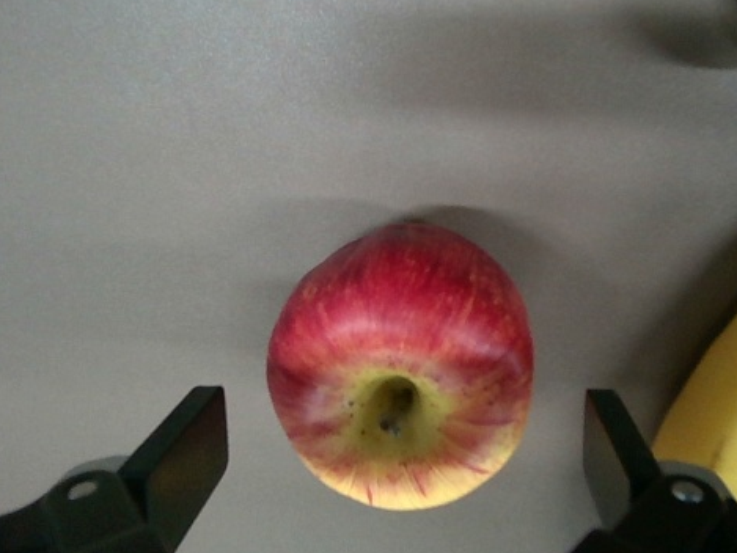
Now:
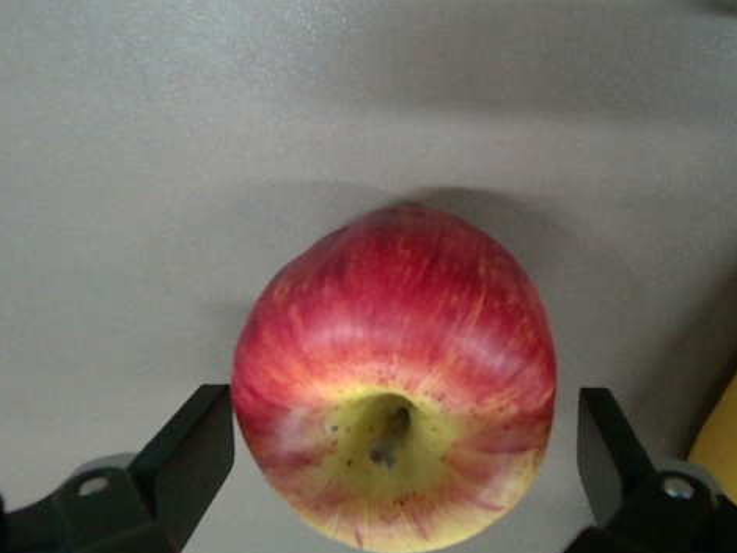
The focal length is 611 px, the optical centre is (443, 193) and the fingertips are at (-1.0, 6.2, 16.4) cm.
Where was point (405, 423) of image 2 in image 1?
[408, 400]
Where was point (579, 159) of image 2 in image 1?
[559, 183]
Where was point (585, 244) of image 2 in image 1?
[564, 256]
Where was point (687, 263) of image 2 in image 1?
[652, 273]
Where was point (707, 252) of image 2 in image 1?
[670, 264]
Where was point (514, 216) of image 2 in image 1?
[503, 231]
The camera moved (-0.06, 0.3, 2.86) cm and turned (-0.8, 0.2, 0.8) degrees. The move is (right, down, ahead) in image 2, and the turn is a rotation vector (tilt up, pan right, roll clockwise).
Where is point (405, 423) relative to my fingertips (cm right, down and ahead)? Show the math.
Same point in image 1: (408, 400)
Lens distortion: small
Without the rotation = (408, 400) rotated by (0.8, -0.2, -0.8) degrees = (409, 391)
Shift in y = 391 − 423 = -32 px
Pixels from centre = 391 − 193 = 198 px
Depth = (focal length × move down − pixels from centre × move ahead) ÷ shift = (611 × 0.3 − 198 × 2.86) ÷ (-32) = (183.3 − 566.28) ÷ (-32) = -382.98 ÷ (-32) = 12.0 cm
Right of the camera = (x − centre x) × depth ÷ focal length = (405 − 443) × 12.0 ÷ 611 = -0.7 cm
Down from the camera = (y − centre y) × depth ÷ focal length = (423 − 193) × 12.0 ÷ 611 = 4.5 cm
From the fingertips = (right, down, depth) − fingertips = (-0.7, 4.5, 12.0) − (-1.0, 6.2, 16.4) = (0.3, -1.7, -4.4) cm
Is that point where the fingertips would close? no
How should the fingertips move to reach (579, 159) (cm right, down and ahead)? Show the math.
Same point in image 1: (559, 183)
Lens distortion: small
Without the rotation = (559, 183) rotated by (0.8, -0.2, -0.8) degrees = (557, 173)
Shift in x = 557 − 579 = -22 px
Pixels from centre = 557 − 443 = 114 px
Depth = (focal length × move right − pixels from centre × move ahead) ÷ shift = (611 × (-0.06) − 114 × 2.86) ÷ (-22) = (-36.66 − 326.04) ÷ (-22) = -362.7 ÷ (-22) = 16.5 cm
Right of the camera = (x − centre x) × depth ÷ focal length = (579 − 443) × 16.5 ÷ 611 = 3.7 cm
Down from the camera = (y − centre y) × depth ÷ focal length = (159 − 193) × 16.5 ÷ 611 = -0.9 cm
From the fingertips = (right, down, depth) − fingertips = (3.7, -0.9, 16.5) − (-1.0, 6.2, 16.4) = (4.7, -7.1, 0.1) cm
Is that point where the fingertips would close? no
